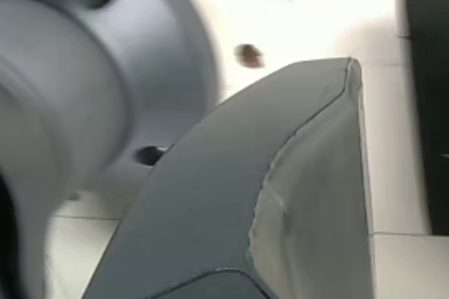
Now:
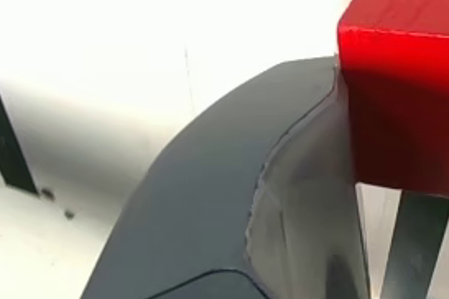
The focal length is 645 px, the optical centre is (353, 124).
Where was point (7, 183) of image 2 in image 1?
[430, 227]
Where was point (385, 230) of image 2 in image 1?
out of view
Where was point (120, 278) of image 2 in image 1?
on the gripper
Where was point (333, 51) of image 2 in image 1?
out of view
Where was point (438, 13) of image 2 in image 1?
out of view
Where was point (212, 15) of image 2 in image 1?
out of view
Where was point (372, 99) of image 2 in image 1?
out of view
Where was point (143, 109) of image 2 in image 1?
out of view
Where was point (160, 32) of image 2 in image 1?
out of view
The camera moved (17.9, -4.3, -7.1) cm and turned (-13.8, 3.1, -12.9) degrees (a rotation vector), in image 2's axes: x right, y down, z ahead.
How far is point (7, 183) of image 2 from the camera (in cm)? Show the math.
Match in image 1: (430, 227)
Lens distortion: small
Corrected for the turn = (430, 227) rotated by (13.8, -3.1, 12.9) degrees = (387, 82)
Parallax in x = 387 - 7 = 380 px
Pixels from centre = 387 - 353 = 34 px
Depth = (focal length * move right - pixels from centre * move ahead) / parallax = (645 * 17.9 - 34 * (-7.1)) / 380 = (11545.5 - (-241.4)) / 380 = 11786.9 / 380 = 31.0 cm
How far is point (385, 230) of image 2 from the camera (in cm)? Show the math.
Match in image 1: out of view, so can't triangulate
Depth: about 23.8 cm
